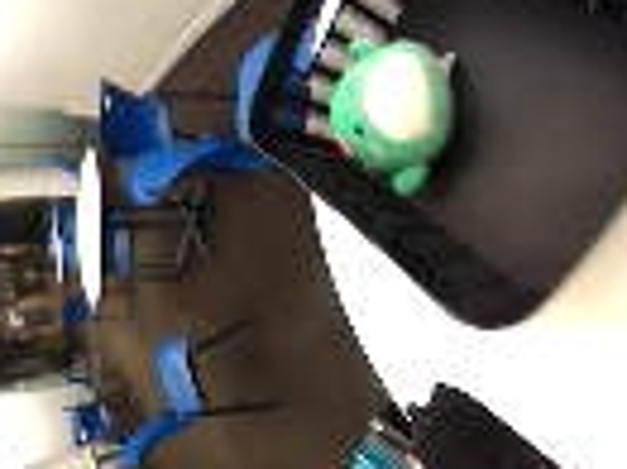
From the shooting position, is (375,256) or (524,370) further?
(375,256)

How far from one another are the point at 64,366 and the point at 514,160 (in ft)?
30.805

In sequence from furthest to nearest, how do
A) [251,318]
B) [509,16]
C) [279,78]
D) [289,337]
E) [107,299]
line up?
1. [107,299]
2. [251,318]
3. [289,337]
4. [279,78]
5. [509,16]

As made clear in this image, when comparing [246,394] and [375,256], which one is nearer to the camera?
[375,256]

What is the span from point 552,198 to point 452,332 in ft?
0.569

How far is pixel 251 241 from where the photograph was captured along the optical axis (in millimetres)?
2191

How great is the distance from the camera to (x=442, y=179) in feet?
1.209

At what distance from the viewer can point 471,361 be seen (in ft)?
1.103

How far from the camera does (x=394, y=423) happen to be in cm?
50.4

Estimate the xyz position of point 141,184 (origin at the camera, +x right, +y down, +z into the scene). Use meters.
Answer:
(-0.482, -0.153, 0.985)

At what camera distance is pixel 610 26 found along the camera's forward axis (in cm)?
23.9

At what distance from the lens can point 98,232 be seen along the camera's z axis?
177.4 centimetres

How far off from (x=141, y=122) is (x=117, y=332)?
12.866 ft

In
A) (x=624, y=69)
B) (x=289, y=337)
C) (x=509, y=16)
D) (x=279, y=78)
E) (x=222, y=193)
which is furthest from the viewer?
(x=222, y=193)

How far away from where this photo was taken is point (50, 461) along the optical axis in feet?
15.516

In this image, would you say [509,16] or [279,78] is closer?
[509,16]

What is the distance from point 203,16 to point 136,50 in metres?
0.757

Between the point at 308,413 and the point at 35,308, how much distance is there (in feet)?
29.458

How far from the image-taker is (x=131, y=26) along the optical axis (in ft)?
8.883

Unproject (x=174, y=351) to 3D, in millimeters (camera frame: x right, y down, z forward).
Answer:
(-769, 606, 1835)

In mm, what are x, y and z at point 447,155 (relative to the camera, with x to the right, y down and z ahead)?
(138, -88, 366)

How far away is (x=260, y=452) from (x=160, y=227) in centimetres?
170.5

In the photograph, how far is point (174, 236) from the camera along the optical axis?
3064mm
